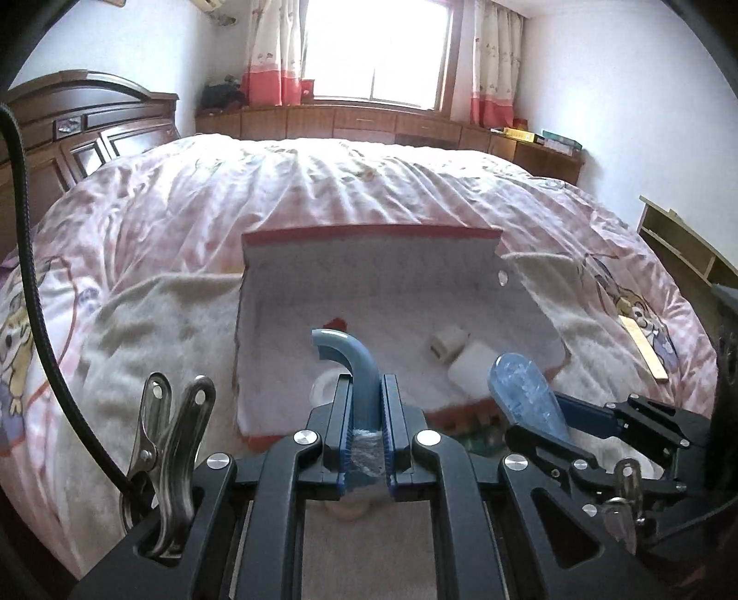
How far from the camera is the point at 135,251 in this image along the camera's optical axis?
0.355m

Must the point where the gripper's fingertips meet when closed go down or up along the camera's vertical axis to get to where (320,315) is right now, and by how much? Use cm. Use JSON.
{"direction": "up", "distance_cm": 3.0}

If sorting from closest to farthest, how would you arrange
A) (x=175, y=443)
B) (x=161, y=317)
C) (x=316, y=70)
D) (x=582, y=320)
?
(x=175, y=443)
(x=161, y=317)
(x=582, y=320)
(x=316, y=70)

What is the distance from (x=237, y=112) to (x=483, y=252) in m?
2.347

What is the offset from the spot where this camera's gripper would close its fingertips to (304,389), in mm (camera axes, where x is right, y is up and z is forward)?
(-54, -32, 96)

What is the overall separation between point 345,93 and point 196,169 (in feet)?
7.631

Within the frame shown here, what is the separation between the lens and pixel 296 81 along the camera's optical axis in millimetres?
1841

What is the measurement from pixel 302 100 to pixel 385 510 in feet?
9.356

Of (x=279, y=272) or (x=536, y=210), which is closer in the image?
(x=279, y=272)

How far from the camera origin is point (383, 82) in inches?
84.57

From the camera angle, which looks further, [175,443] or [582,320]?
[582,320]

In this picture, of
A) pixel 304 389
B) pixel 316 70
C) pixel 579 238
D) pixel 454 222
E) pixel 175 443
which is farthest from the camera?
pixel 316 70

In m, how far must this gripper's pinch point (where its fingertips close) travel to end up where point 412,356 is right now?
0.139

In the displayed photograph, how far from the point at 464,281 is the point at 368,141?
2.191 m

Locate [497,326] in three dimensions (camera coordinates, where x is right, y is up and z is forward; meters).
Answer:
(0.148, -0.018, 0.305)

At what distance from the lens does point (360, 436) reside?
9.6 centimetres

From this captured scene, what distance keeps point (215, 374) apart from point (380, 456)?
19.5 cm

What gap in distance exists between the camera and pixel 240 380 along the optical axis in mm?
180

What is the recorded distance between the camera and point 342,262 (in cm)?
28.0

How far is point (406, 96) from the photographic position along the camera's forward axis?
7.435 feet

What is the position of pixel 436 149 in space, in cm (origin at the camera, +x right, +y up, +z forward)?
(36.2, 86.8, 132.6)

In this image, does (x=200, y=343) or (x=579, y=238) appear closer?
(x=200, y=343)

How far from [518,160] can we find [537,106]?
793 mm

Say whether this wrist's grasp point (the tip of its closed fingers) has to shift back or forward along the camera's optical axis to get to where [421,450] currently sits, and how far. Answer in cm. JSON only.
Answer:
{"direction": "back", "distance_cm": 5.5}

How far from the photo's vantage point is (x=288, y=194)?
43.8cm

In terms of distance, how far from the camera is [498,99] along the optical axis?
2.050 m

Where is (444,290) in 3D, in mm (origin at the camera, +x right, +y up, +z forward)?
(93, 25, 340)
